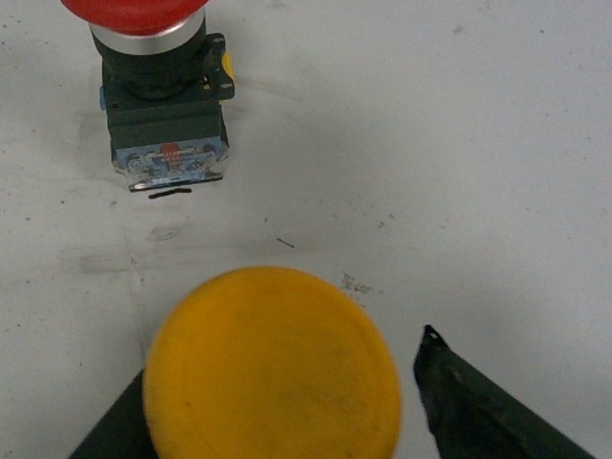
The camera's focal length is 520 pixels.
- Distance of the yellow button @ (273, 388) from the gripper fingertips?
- 2.7 cm
